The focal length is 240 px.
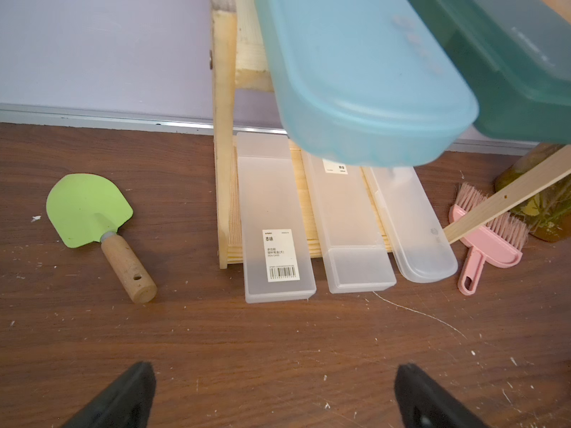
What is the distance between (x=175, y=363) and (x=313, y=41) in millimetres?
259

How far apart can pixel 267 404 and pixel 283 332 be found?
6.3cm

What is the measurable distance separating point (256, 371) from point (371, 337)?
138mm

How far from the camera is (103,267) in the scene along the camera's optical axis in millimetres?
246

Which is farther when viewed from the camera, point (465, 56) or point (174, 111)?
point (174, 111)

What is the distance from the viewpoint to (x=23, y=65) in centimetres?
30.1

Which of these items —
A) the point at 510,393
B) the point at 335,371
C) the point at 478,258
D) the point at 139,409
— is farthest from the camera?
the point at 478,258

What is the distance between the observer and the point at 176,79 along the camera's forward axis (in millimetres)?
346

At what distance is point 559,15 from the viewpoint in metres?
0.14

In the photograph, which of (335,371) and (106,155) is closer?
(335,371)

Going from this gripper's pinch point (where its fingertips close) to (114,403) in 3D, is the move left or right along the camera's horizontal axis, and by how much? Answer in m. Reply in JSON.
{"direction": "left", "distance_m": 0.047}

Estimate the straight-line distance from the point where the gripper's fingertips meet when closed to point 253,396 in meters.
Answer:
0.17

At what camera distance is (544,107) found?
0.336ft

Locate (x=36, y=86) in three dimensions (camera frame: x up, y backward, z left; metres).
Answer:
(0.161, -0.320, 0.335)

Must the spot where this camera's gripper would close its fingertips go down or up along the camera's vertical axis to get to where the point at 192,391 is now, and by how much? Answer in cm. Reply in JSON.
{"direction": "down", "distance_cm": 9.9}

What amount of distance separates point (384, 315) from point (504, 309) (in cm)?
19.4

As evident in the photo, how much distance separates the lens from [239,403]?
0.22 m

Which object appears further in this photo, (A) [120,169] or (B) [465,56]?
(A) [120,169]

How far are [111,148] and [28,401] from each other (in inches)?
10.64

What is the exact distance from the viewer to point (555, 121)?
0.358ft

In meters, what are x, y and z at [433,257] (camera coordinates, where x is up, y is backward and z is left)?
(-0.052, -0.304, -0.183)

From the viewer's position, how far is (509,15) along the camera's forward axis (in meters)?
0.12

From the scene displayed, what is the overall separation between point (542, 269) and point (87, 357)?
635 mm

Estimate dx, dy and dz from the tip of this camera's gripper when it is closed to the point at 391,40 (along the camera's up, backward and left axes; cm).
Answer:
(11.8, -0.6, -4.4)

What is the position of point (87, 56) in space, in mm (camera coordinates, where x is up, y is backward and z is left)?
(186, -306, 251)

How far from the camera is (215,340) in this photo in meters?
0.24

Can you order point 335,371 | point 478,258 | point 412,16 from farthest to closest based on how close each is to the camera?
point 478,258, point 335,371, point 412,16
